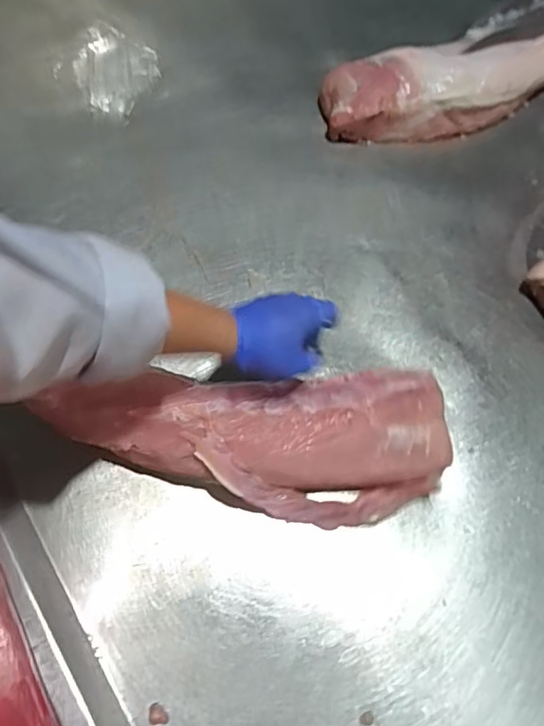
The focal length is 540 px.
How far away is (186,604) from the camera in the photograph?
1.712 feet

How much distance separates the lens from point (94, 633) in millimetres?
502

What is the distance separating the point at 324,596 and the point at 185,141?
0.624 metres

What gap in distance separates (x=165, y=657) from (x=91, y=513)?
0.537ft

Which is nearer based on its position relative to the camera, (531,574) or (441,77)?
(531,574)

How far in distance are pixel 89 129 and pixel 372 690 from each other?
79.6cm

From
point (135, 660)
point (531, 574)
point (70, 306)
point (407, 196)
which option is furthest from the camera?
point (407, 196)

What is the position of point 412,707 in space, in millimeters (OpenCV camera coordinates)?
(134, 331, 495)

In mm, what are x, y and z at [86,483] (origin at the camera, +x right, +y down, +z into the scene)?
(-201, 131, 563)

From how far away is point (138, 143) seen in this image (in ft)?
2.570

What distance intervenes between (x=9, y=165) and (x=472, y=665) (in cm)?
83.9

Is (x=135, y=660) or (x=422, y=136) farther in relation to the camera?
(x=422, y=136)

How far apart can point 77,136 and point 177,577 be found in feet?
2.049

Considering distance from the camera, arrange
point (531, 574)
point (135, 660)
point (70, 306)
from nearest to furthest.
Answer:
point (70, 306), point (135, 660), point (531, 574)

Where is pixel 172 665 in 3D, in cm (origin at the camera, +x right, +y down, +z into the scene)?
(-9.8, 29.5, 49.4)

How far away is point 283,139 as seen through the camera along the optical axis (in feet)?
2.627

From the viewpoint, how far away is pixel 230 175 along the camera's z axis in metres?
0.766

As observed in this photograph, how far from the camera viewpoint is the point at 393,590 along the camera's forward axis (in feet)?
1.779

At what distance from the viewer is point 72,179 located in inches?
29.76

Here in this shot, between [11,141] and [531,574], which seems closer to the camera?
[531,574]

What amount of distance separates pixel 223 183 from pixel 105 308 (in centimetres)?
42.5

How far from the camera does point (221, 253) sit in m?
0.709

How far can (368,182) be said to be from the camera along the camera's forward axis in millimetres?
783
